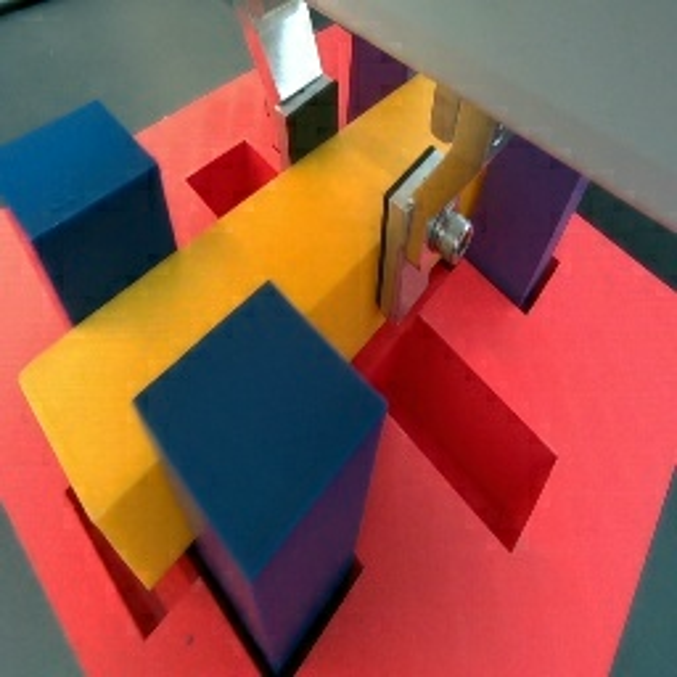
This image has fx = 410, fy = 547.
Figure out whether the spot at pixel 580,448 or the spot at pixel 210,382 is nearer the camera.
A) the spot at pixel 580,448
B) the spot at pixel 210,382
B)
depth check: the spot at pixel 236,453 beyond the spot at pixel 178,54?
A) No
B) Yes
A)
what is distance between the spot at pixel 178,54 and the spot at pixel 236,453
A) 184 mm
B) 321 mm
C) 561 mm
B)
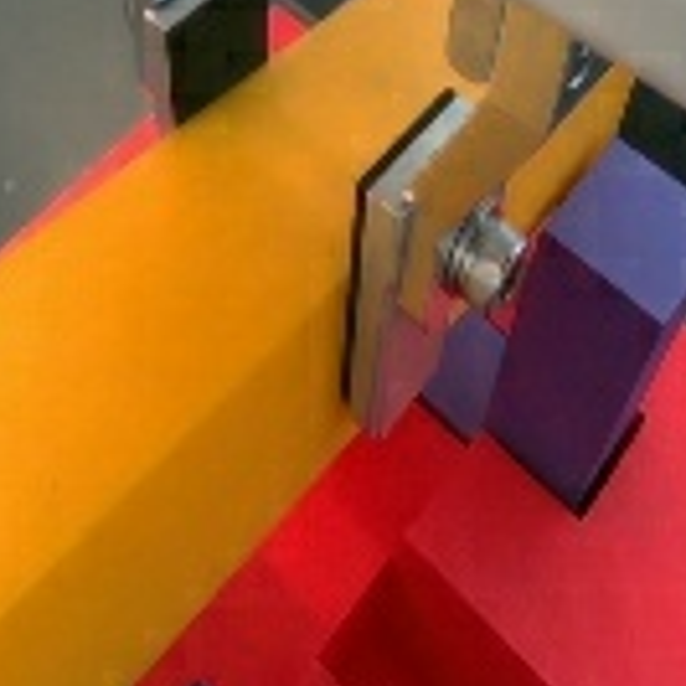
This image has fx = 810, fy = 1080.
Figure out whether the spot at pixel 260,105 or the spot at pixel 513,667 is nearer the camera.
A) the spot at pixel 260,105
B) the spot at pixel 513,667
A)
depth check: the spot at pixel 657,533 beyond the spot at pixel 90,373?
A) Yes
B) No
A)
what is distance between the spot at pixel 492,482 and the spot at pixel 193,642
A) 44 mm
B) 84 mm
B)
